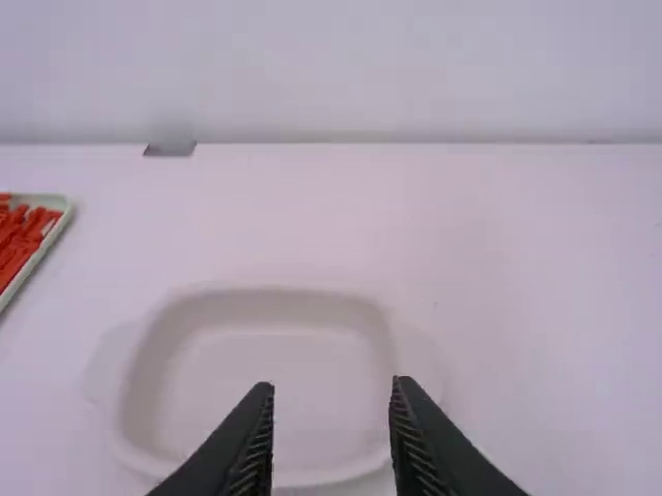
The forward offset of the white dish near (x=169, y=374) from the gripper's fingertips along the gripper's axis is 0.16 meters.
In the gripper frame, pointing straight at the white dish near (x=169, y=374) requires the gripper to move down.
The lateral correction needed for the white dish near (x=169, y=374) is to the left.
